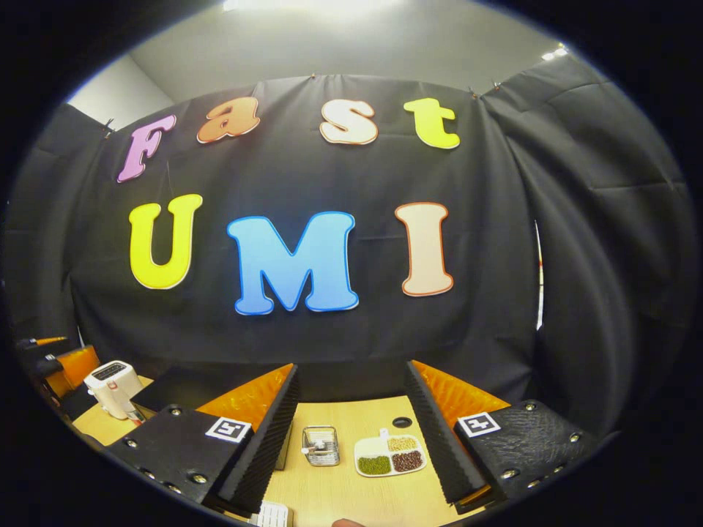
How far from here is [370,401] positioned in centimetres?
61.4

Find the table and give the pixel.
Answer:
(345, 490)

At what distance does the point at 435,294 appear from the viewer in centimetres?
66.4

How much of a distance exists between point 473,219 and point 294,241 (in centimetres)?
55.6

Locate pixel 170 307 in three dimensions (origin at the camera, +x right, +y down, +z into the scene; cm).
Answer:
(-55.9, 15.0, 55.8)

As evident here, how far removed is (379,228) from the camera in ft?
2.139

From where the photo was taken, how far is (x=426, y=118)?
667 mm

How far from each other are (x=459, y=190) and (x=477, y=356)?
0.618m

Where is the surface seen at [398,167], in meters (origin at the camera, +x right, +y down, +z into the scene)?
(0.144, -0.337, 0.660)

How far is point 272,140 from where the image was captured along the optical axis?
0.614 metres

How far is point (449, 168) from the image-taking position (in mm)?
674

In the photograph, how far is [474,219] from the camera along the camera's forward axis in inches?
26.27

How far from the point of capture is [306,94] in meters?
0.631

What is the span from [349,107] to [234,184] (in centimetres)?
49.0

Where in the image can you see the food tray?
(390, 455)

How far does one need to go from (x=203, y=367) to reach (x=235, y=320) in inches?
9.40
